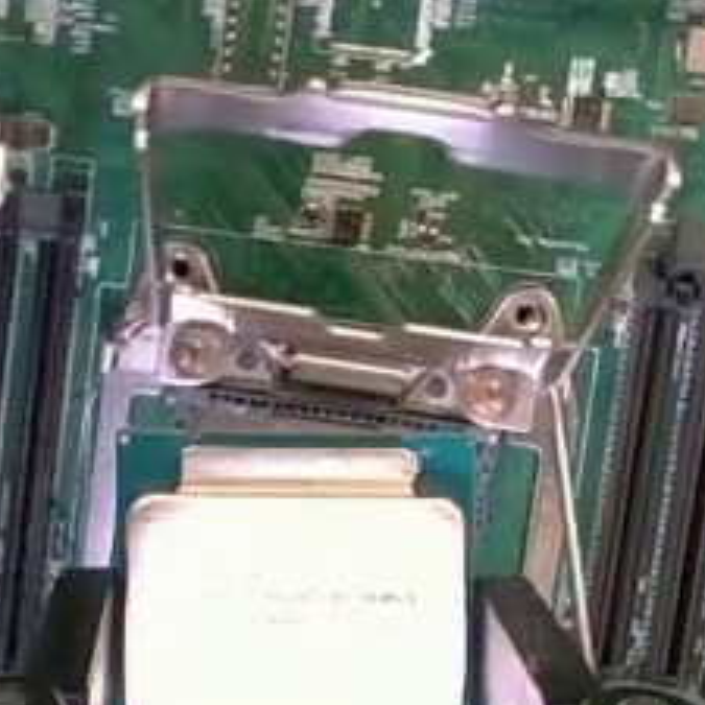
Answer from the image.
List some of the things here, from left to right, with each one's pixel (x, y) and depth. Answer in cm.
black RAM slot: [29, 534], 20.2 cm
metal CPU socket bracket: [509, 374], 19.2 cm

